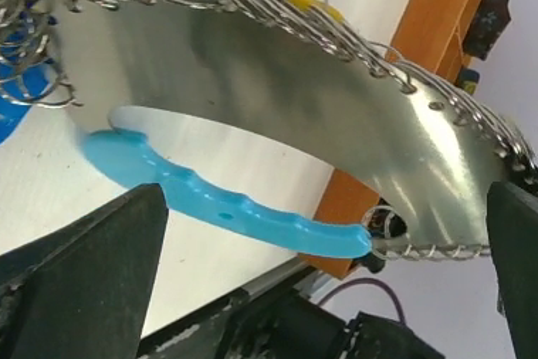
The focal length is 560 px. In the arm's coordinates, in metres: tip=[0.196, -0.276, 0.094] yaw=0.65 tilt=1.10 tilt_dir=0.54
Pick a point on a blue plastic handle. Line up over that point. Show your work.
Blue plastic handle: at (121, 153)
Spot straight below the gripper: (119, 102)
Error right in the picture: about -0.007 m
Error up in the picture: about -0.022 m
Picture right, in the arm's axes = (cos(yaw), sin(yaw)) = (cos(0.65), sin(0.65)) = (0.796, 0.605)
Picture up, in the arm's axes = (-sin(yaw), cos(yaw)) = (-0.605, 0.796)
Move = error right * picture right + error up * picture up = -0.007 * (0.796, 0.605) + (-0.022) * (-0.605, 0.796) = (0.008, -0.022) m
New position = tip + move = (0.196, -0.276) + (0.008, -0.022) = (0.204, -0.298) m
Distance to move = sqrt(0.008^2 + (-0.022)^2) = 0.023 m
Lined up to begin with (within 0.02 m)? 0.023 >= 0.02, so no
